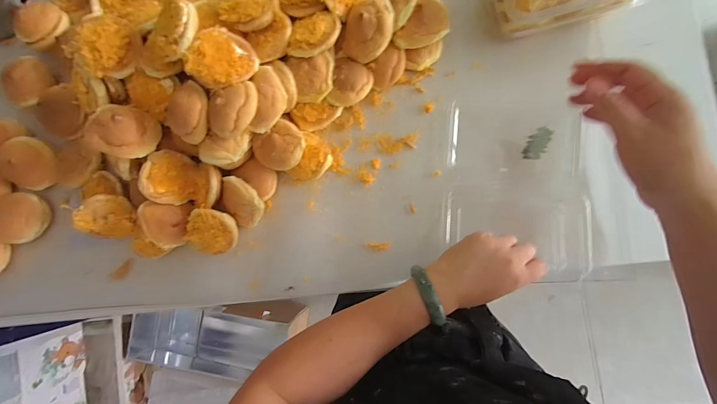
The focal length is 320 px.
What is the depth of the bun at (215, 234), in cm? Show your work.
Edge pixels: (186, 235), (238, 234)
Real size: about 8.0 cm
Size in the image = sqrt((238 - 186)^2 + (235 - 234)^2) = 52 px
Depth = focal length * real size / size in the image = 320 * 8.0 / 52 = 49.2 cm
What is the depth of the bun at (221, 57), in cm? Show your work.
Edge pixels: (184, 59), (259, 59)
Real size: about 9.9 cm
Size in the image = 259 - 184 = 75 px
Depth = focal length * real size / size in the image = 320 * 9.9 / 75 = 42.2 cm
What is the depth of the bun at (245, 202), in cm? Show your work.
Edge pixels: (222, 178), (259, 220)
Real size: about 8.4 cm
Size in the image = sqrt((259 - 222)^2 + (220 - 178)^2) = 56 px
Depth = focal length * real size / size in the image = 320 * 8.4 / 56 = 48.0 cm
